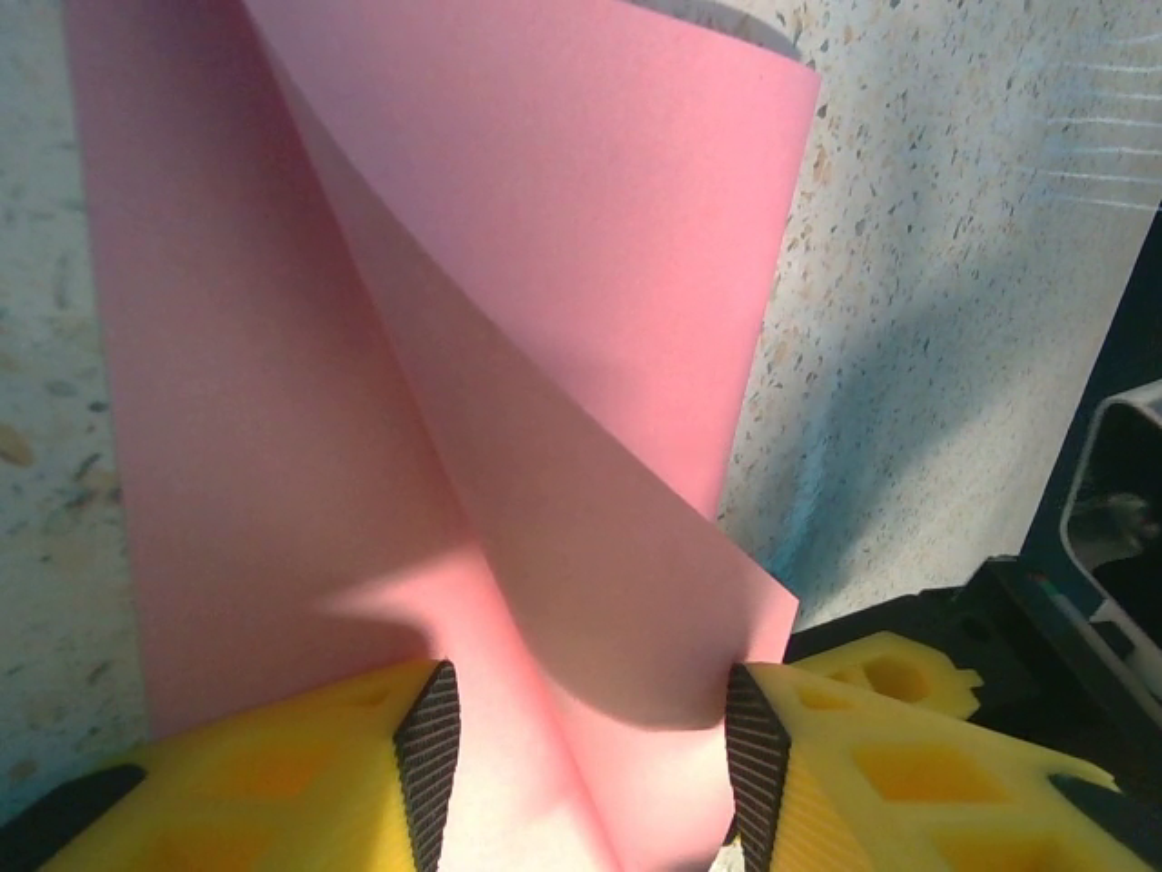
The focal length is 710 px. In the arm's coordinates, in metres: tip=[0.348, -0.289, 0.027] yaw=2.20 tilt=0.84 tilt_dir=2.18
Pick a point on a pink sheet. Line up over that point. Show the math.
Pink sheet: at (433, 277)
Spot straight below the gripper: (565, 676)
Offset right in the image ≈ -0.009 m
Offset up in the image ≈ 0.054 m
Image right, in the arm's axes = (cos(yaw), sin(yaw)) = (cos(2.20), sin(2.20)) = (-0.589, 0.808)
Image up, in the arm's axes = (-sin(yaw), cos(yaw)) = (-0.808, -0.589)
Move = offset right * image right + offset up * image up = -0.009 * (-0.589, 0.808) + 0.054 * (-0.808, -0.589) = (-0.038, -0.039) m
New position = tip + move = (0.348, -0.289) + (-0.038, -0.039) = (0.310, -0.328) m
Length of the move = sqrt((-0.038)^2 + (-0.039)^2) = 0.054 m
Lined up before the move (within 0.02 m)? 0.054 >= 0.02, so no
